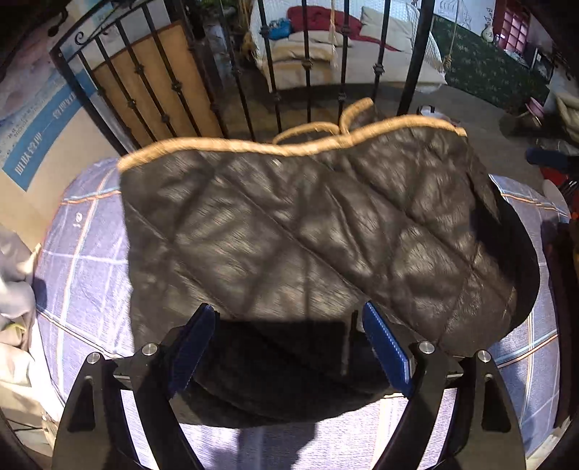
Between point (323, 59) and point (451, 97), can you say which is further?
point (451, 97)

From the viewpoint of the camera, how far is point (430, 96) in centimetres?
121.5

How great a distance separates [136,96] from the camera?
1.804ft

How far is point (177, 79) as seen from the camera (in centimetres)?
53.5

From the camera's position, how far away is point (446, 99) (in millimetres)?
1220

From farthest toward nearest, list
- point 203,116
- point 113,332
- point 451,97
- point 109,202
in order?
point 451,97
point 203,116
point 109,202
point 113,332

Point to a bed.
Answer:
[90, 253]

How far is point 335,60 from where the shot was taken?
0.79 metres

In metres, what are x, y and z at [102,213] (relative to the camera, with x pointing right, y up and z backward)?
(-0.450, 0.070, -0.390)

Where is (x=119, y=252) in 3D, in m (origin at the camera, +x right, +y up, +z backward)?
(-0.335, -0.019, -0.345)

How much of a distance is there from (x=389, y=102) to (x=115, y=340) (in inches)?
65.76

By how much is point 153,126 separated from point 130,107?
0.485ft

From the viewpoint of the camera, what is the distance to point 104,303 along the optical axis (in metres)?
0.30

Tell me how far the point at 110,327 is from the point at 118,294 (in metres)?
0.07

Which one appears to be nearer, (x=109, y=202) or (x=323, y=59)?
(x=109, y=202)

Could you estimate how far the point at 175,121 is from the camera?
70.8 centimetres

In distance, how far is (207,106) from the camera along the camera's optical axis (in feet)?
2.20

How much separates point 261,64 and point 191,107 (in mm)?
490
